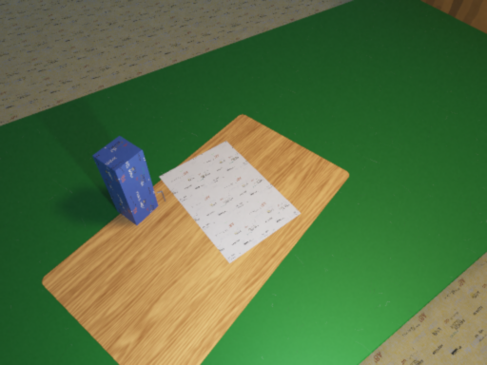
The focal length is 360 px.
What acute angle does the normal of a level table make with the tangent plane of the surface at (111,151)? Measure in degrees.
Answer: 90
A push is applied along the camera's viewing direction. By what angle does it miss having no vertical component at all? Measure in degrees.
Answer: 52
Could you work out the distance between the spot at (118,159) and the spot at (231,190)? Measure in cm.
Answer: 29.9
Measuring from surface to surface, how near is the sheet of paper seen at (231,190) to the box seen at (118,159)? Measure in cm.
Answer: 4.7
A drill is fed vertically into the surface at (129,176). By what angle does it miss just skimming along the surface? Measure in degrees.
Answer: 0
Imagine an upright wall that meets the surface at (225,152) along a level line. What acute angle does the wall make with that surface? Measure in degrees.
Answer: 90
